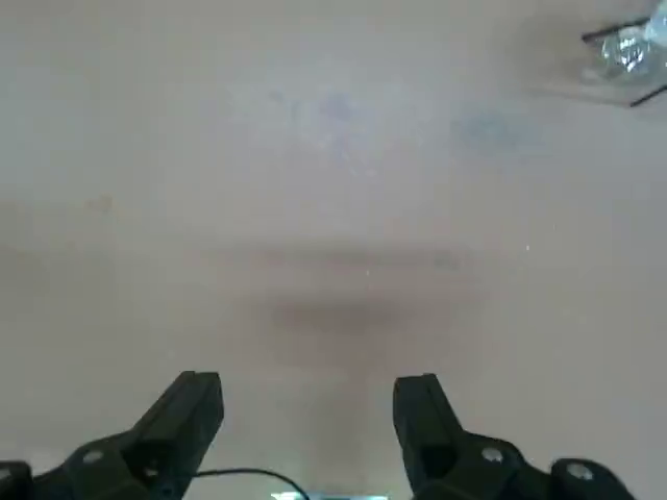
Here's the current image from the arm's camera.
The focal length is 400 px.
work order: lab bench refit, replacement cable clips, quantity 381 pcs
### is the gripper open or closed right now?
it's open

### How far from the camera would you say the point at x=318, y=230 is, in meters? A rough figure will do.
0.58 m

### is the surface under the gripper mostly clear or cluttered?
it's mostly clear, with just some smudges and reflections on it.

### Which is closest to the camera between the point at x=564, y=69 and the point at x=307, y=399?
The point at x=564, y=69

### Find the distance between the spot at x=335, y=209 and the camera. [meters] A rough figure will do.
0.57 m

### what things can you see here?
two black gripper fingers, a thin black cable, a pale smudged surface, and a clear shiny object with dark thin bits at the top right

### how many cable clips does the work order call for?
the work order calls for 381 pcs.

